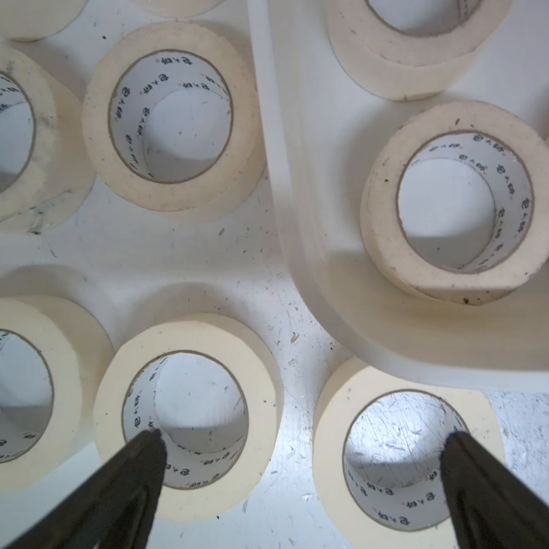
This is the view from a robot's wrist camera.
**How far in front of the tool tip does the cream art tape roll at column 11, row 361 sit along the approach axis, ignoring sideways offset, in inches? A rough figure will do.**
5 inches or so.

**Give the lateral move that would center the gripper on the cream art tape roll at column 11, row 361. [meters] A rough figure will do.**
0.22 meters left or so.

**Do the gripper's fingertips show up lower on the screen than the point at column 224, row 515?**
No.

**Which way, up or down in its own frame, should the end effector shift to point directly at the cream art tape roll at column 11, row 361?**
Shift down.

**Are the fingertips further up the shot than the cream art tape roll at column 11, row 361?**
No.

